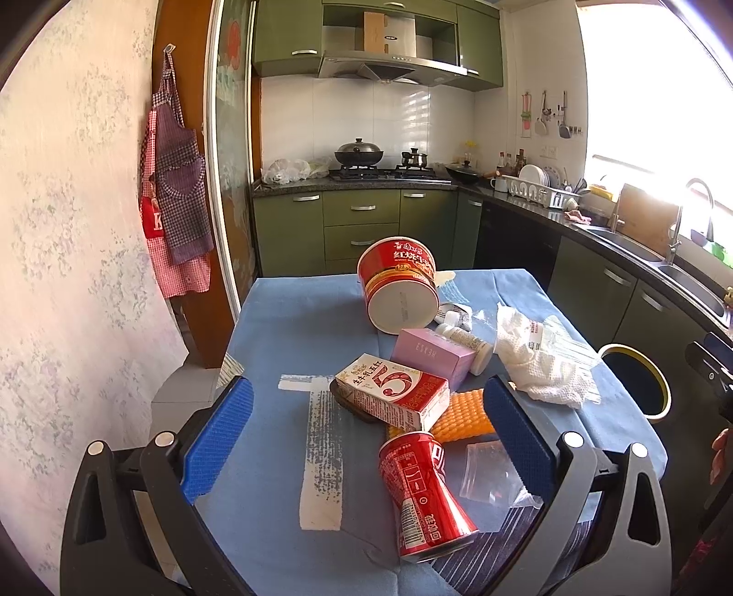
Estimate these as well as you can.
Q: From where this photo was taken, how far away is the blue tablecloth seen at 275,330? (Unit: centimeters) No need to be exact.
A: about 44cm
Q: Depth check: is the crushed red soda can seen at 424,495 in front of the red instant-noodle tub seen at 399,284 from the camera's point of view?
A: yes
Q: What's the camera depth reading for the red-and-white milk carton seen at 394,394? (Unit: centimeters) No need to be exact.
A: about 26cm
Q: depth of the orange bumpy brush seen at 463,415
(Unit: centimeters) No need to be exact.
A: about 26cm
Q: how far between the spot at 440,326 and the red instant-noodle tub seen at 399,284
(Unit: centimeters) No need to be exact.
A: about 8cm
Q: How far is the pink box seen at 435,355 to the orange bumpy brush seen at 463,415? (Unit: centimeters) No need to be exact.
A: about 7cm
